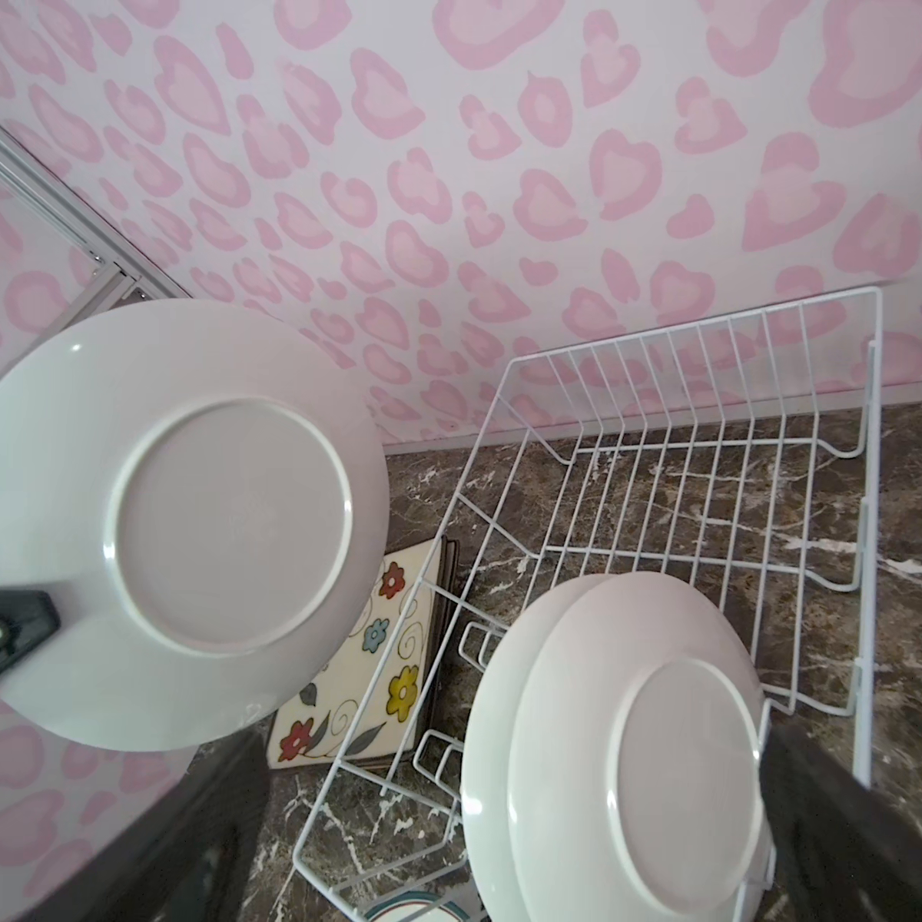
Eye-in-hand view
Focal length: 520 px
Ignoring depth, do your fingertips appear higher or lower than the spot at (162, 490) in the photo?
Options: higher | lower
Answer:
lower
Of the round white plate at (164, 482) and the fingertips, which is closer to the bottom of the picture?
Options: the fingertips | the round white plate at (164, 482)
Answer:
the fingertips
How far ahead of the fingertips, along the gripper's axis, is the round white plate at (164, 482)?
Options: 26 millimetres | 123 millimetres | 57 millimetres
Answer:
123 millimetres
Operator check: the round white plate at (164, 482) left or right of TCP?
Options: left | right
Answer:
left
